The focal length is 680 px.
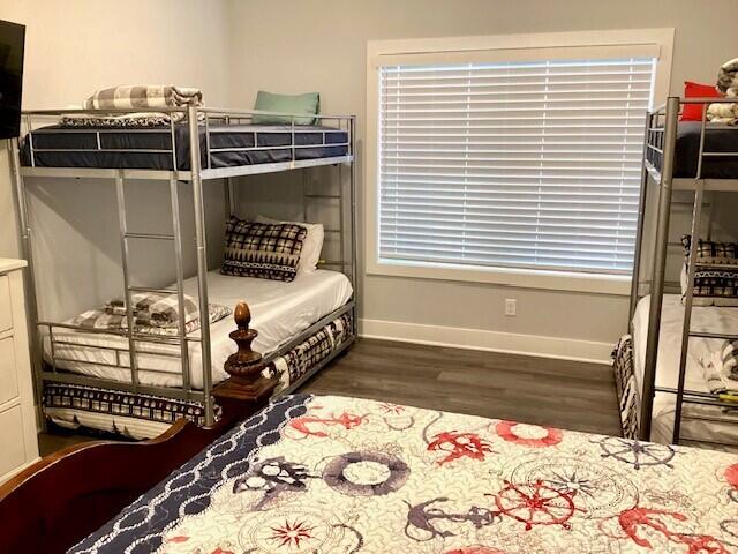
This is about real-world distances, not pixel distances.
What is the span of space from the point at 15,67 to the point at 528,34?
278cm

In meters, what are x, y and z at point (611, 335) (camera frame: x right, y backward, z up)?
(1.52, -4.25, -0.36)

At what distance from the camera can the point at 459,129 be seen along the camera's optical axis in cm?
437

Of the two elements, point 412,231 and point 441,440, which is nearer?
point 441,440

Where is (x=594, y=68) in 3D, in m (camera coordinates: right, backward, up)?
(1.33, -4.00, 1.23)

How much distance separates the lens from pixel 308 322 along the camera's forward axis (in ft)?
13.1

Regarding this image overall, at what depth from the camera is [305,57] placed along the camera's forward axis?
4559 millimetres

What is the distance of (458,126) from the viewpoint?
436 centimetres

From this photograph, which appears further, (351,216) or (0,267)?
(351,216)

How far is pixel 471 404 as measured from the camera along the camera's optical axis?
12.0ft

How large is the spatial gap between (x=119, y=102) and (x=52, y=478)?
2.14 metres

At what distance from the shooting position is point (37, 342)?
3.25 metres

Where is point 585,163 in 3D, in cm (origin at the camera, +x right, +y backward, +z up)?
(132, -413, 69)

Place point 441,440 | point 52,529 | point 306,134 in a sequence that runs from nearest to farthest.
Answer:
point 52,529 < point 441,440 < point 306,134

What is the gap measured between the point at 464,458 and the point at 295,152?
8.04 feet

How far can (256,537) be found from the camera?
50.1 inches

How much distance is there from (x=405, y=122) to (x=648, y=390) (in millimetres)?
2569

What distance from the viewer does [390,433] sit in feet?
5.62

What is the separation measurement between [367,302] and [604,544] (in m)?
3.56

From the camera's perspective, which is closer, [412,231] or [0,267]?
[0,267]

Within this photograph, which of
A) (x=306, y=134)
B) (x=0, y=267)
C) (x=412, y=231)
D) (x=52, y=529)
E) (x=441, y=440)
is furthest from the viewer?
(x=412, y=231)

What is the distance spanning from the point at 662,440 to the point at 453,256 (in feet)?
7.35

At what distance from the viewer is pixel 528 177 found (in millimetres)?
4266
